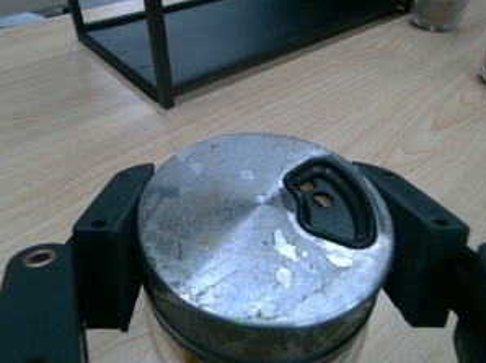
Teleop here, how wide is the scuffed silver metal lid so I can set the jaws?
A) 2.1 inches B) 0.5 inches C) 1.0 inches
A)
